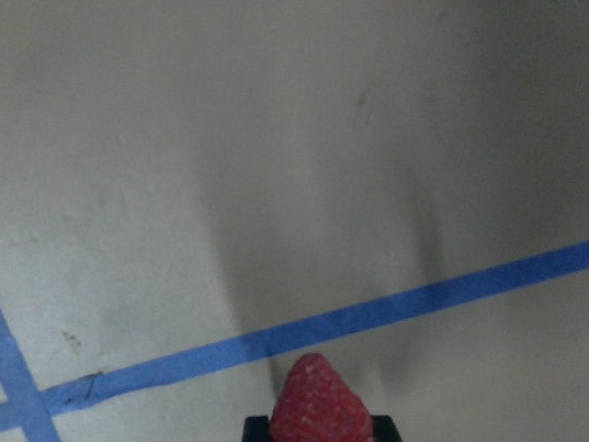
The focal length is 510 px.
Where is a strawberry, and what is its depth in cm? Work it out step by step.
Location: (319, 422)
Edges: (270, 422), (371, 422)
Apparent size = 371 − 270 = 101 px
True size ≈ 2.7 cm
Distance from the camera = focal length × true size ÷ apparent size = 510 × 2.7 ÷ 101 = 13.6 cm
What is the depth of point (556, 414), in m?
0.190
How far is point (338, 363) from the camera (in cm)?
17.3
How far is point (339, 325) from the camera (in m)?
0.169
